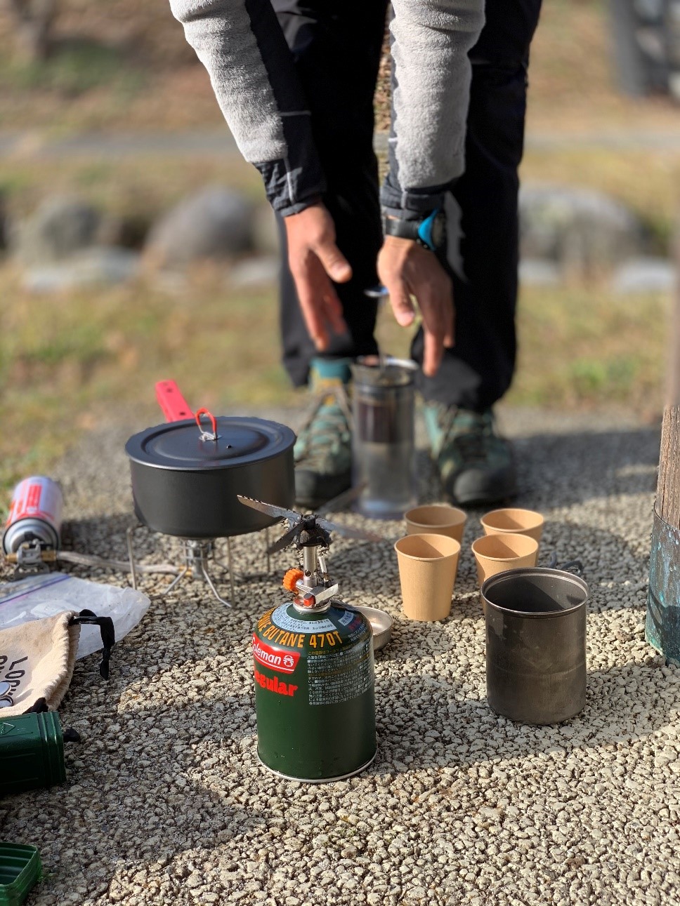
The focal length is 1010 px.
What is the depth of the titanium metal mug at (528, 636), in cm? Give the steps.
Endpoints: (536, 567), (537, 725)
True size ~ 29.9 cm
Apparent size = sqrt((537 - 536)**2 + (725 - 567)**2) = 158 px
Distance from the camera = focal length * true size / apparent size = 1010 * 29.9 / 158 = 191.1 cm
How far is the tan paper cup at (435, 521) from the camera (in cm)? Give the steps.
Endpoints: (404, 515), (465, 525)
True size ~ 15.2 cm
Apparent size = sqrt((465 - 404)**2 + (525 - 515)**2) = 62 px
Distance from the camera = focal length * true size / apparent size = 1010 * 15.2 / 62 = 247.6 cm
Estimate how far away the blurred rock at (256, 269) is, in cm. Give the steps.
Endpoints: (228, 275), (278, 269)
True size ~ 30.9 cm
Apparent size = sqrt((278 - 228)**2 + (275 - 269)**2) = 50 px
Distance from the camera = focal length * true size / apparent size = 1010 * 30.9 / 50 = 624.2 cm
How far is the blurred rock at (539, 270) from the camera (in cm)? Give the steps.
Endpoints: (519, 274), (560, 274)
True size ~ 23.8 cm
Apparent size = 560 - 519 = 41 px
Distance from the camera = focal length * true size / apparent size = 1010 * 23.8 / 41 = 586.3 cm
